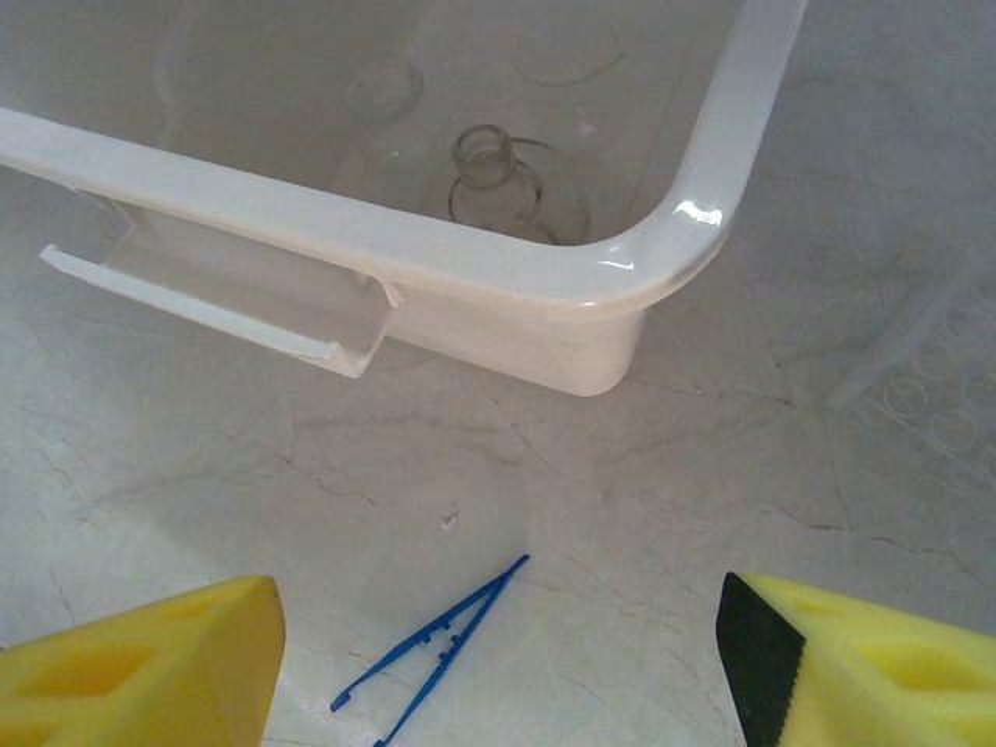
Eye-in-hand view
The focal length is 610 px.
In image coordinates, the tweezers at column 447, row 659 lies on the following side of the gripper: left.
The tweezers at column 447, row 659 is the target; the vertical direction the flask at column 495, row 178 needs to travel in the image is down.
